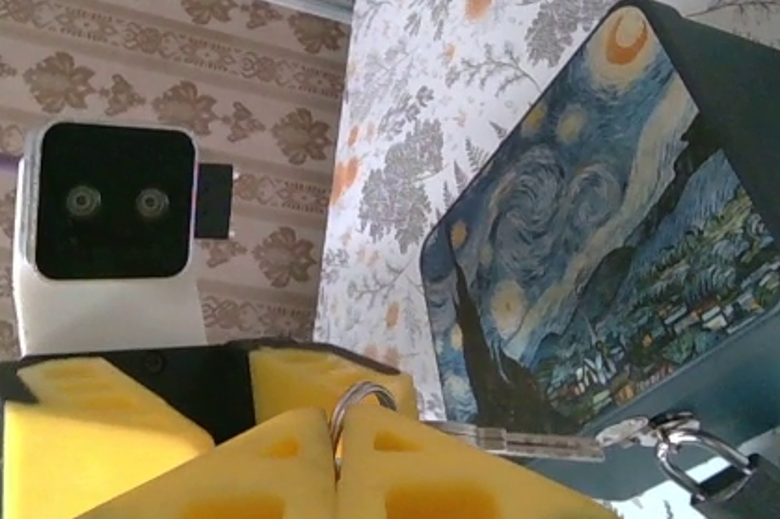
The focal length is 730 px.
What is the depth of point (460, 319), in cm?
32.2
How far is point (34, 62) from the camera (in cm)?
76.3
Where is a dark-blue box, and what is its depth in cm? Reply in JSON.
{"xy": [678, 240], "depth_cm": 21.6}
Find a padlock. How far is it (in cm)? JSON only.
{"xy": [764, 510], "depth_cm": 22.9}
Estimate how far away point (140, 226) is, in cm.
19.5
